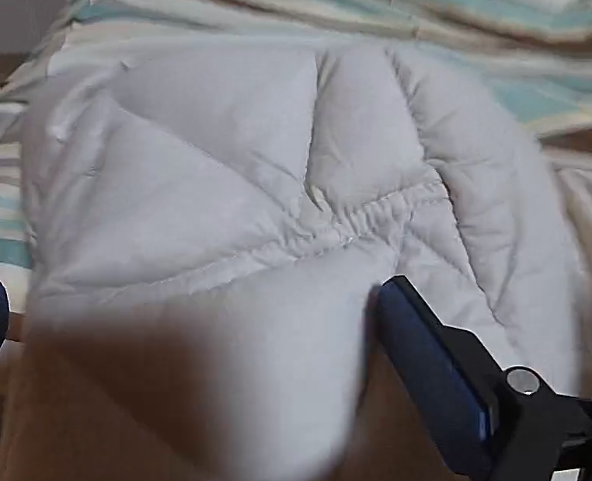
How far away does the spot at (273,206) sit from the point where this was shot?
approximately 132 millimetres
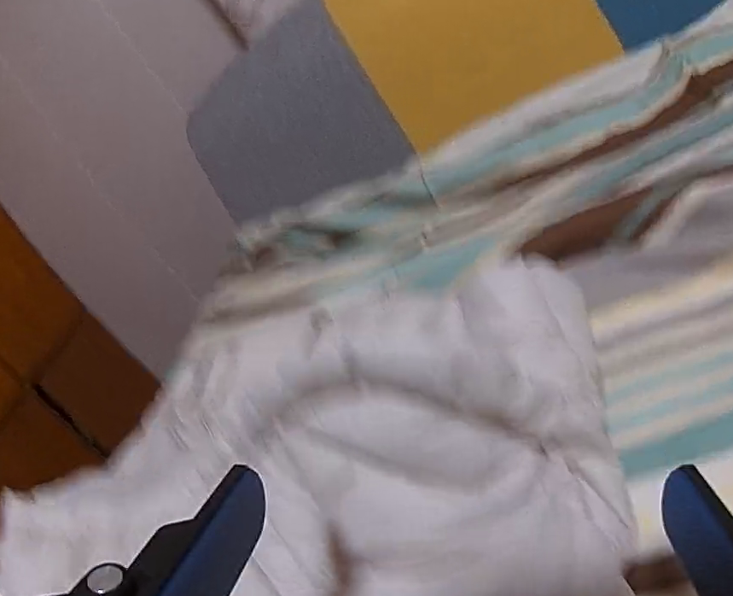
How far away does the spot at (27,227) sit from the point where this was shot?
approximately 1540 millimetres
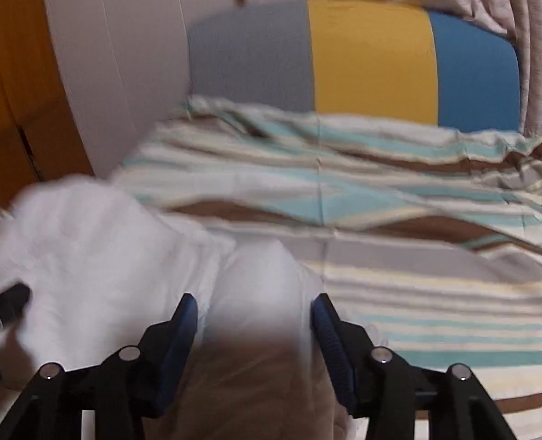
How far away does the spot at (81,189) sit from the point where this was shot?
approximately 164 millimetres
